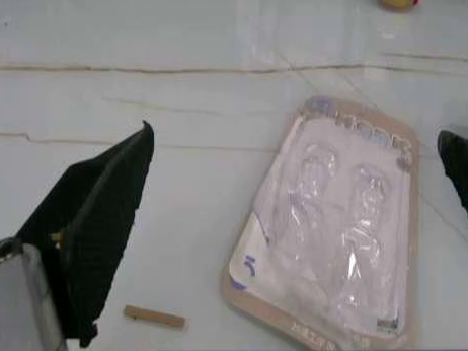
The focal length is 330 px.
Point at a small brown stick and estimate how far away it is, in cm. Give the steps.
Location: (154, 318)
Edges: (124, 310), (184, 323)
Apparent size = √((184 − 124)² + (323 − 310)²) = 61 px
True size ≈ 3.6 cm
Depth = focal length × true size ÷ apparent size = 330 × 3.6 ÷ 61 = 19.5 cm
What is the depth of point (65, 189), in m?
0.084
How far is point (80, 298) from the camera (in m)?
0.074
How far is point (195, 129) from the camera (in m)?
0.298
